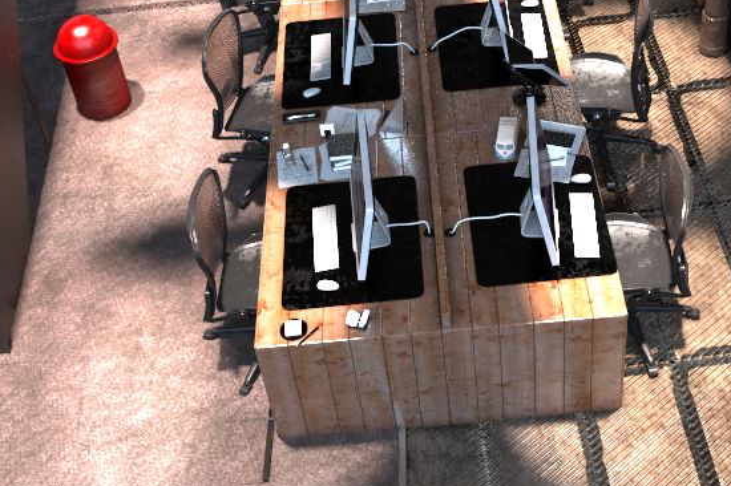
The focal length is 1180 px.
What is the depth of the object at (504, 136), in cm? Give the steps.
Edge pixels: (507, 116), (504, 160)
Physical size: about 24.2 cm
Apparent size = sqrt((507 - 504)^2 + (160 - 116)^2) = 44 px
Distance = focal length * physical size / apparent size = 1180 * 24.2 / 44 = 649.0 cm
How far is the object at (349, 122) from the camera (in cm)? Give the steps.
Edge pixels: (325, 118), (380, 125)
Physical size: about 31.2 cm
Apparent size = sqrt((380 - 325)^2 + (125 - 118)^2) = 55 px
Distance = focal length * physical size / apparent size = 1180 * 31.2 / 55 = 669.4 cm
